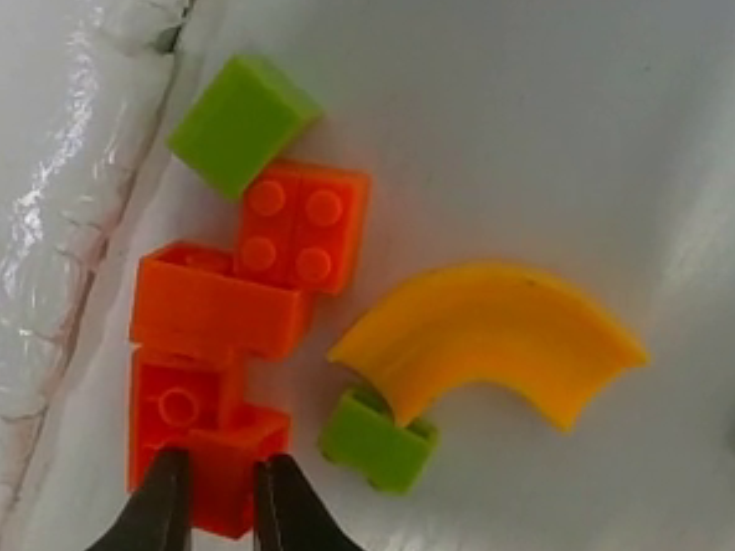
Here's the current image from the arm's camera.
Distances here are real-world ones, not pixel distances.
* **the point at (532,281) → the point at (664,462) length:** 0.034m
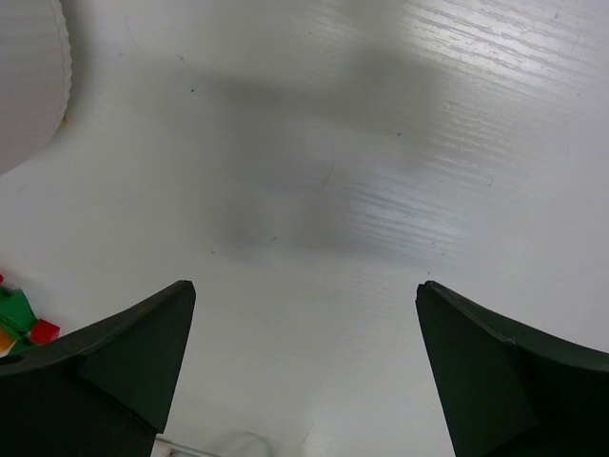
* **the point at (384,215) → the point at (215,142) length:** 0.096m
